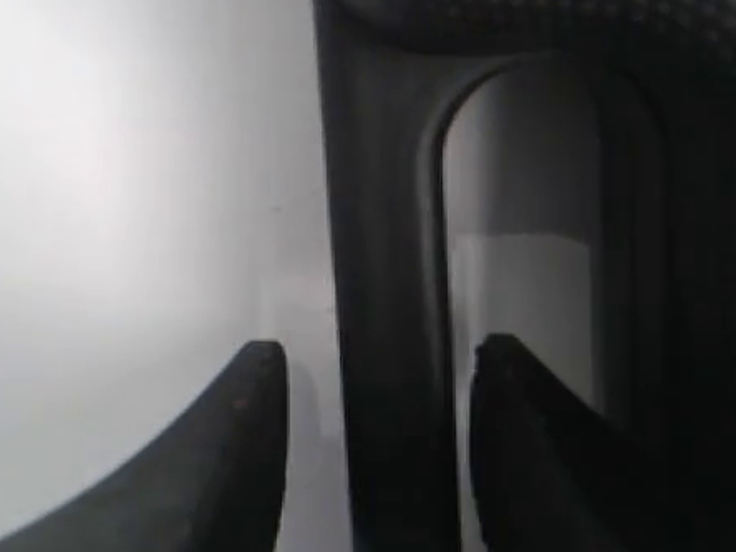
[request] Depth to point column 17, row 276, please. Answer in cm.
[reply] around 13.4cm
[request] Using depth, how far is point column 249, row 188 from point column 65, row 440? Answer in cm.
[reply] around 5.4cm
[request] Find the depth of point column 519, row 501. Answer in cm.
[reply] around 9.9cm
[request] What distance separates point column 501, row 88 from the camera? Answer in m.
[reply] around 0.123m
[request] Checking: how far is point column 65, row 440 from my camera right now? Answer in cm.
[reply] around 14.1cm
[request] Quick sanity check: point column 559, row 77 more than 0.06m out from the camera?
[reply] yes
